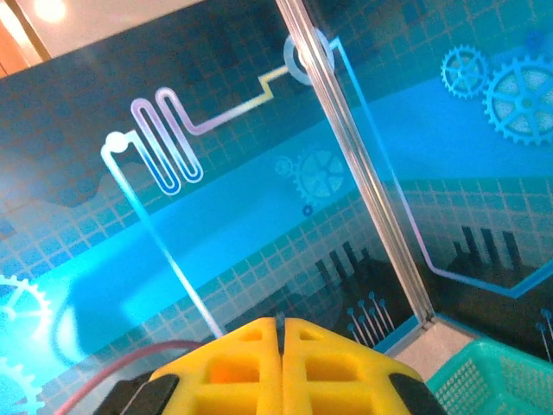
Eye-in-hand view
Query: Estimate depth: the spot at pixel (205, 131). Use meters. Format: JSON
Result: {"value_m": 0.725}
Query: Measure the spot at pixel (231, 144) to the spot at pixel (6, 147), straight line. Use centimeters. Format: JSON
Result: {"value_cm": 41.5}
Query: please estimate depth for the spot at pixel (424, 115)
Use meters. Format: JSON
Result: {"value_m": 0.622}
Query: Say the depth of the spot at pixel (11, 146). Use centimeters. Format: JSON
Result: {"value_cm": 61.0}
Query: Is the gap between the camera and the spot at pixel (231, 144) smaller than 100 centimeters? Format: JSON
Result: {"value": true}
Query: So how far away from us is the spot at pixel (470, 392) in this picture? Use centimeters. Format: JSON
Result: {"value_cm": 62.5}
